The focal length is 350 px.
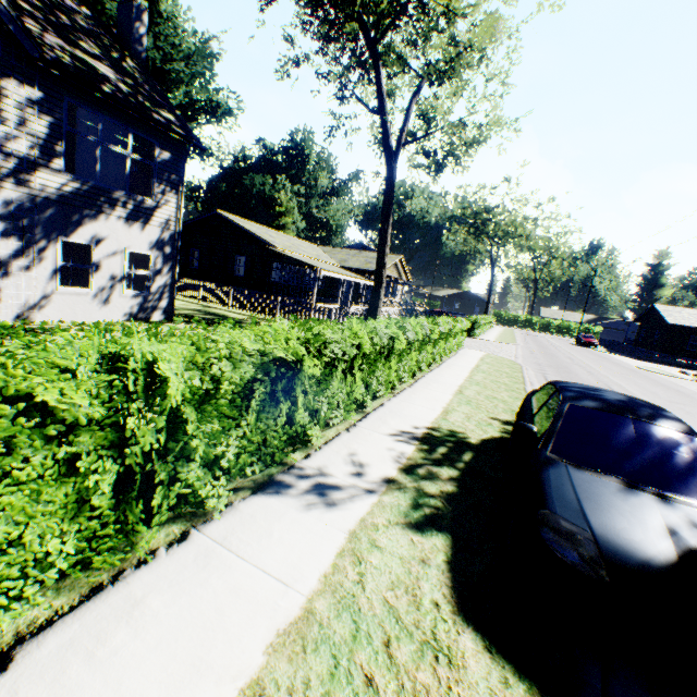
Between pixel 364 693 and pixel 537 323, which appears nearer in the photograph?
pixel 364 693

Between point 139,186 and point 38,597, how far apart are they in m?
13.8

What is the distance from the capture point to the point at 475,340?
2844 cm

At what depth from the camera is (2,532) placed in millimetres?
1894

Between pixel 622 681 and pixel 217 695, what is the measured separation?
2.86 meters

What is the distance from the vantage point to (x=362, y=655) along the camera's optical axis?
2322 millimetres

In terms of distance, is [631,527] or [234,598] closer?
[234,598]

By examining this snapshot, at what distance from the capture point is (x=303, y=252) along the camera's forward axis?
1171 inches

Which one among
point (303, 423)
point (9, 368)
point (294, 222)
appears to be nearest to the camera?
point (9, 368)

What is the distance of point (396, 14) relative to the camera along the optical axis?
12.6 metres

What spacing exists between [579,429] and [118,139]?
18.8 m

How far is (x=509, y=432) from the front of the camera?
7.18 m

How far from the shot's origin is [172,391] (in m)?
2.60

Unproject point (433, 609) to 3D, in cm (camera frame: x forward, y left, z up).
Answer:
(276, -68, -206)

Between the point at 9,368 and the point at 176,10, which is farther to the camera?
the point at 176,10

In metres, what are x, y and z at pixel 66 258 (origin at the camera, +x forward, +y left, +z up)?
(10.88, 8.78, 2.80)

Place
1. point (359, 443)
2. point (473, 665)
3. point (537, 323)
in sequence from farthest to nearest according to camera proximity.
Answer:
1. point (537, 323)
2. point (359, 443)
3. point (473, 665)

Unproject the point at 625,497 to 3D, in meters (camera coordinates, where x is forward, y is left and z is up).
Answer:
(3.07, -2.44, -1.31)

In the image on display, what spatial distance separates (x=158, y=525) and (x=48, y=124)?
39.0 feet

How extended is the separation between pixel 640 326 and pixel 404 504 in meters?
58.5

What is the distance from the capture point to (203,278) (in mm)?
29312

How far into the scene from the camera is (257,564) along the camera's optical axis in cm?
290

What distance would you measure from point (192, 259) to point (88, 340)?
32.6 metres
